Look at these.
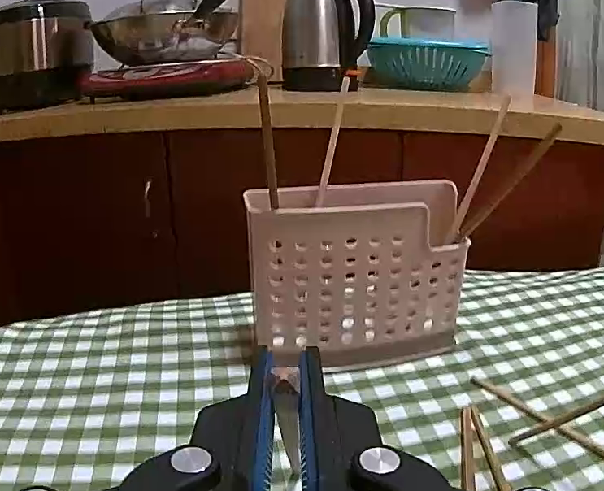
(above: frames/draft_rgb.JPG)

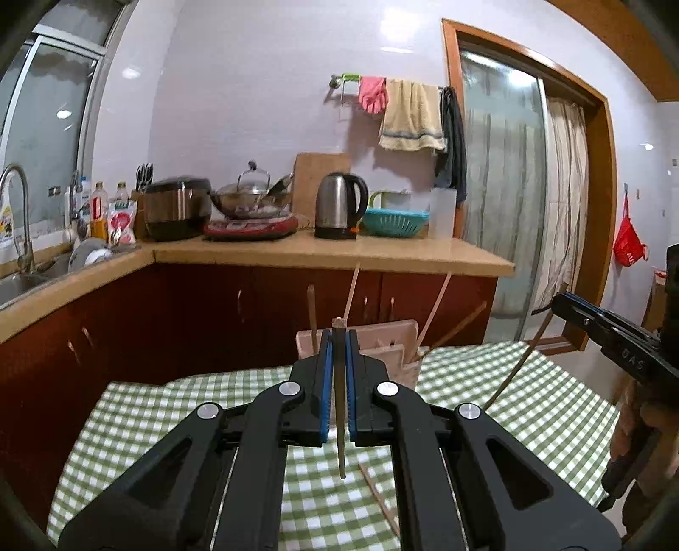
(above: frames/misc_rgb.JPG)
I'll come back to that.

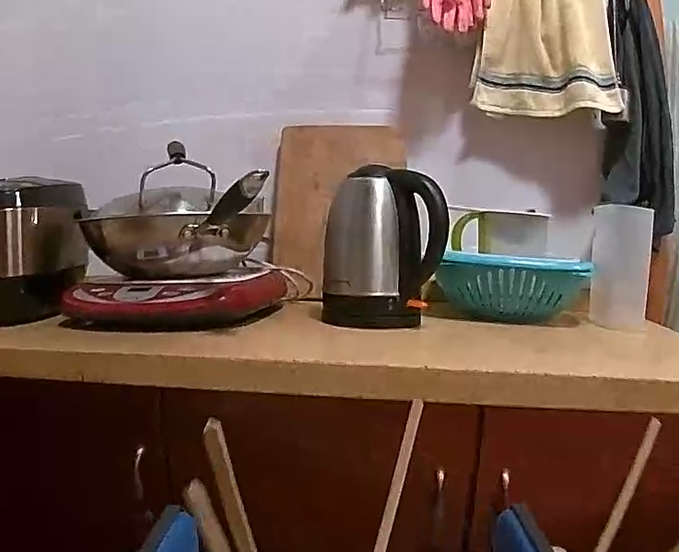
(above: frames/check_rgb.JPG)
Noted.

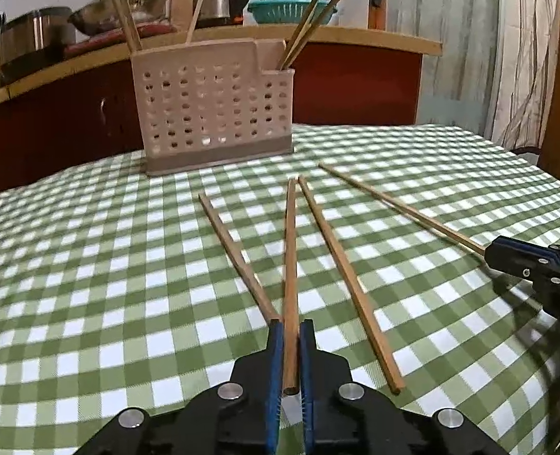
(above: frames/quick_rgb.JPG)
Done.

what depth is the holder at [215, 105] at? 12.9 inches
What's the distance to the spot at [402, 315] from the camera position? 6.6 inches
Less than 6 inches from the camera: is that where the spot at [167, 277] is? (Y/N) N
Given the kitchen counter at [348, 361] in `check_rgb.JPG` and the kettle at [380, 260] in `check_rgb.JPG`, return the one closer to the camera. the kitchen counter
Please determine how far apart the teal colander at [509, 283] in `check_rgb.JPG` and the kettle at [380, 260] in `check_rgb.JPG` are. 8.5 inches
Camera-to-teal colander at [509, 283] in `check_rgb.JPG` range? 33.8 inches
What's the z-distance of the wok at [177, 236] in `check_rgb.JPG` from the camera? 31.8 inches
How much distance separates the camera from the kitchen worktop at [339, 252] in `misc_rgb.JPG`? 27.3 inches
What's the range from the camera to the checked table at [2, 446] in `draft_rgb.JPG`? 12.1 inches
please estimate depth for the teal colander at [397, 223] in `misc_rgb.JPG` 37.1 inches
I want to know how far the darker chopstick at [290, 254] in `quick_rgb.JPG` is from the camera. 7.9 inches
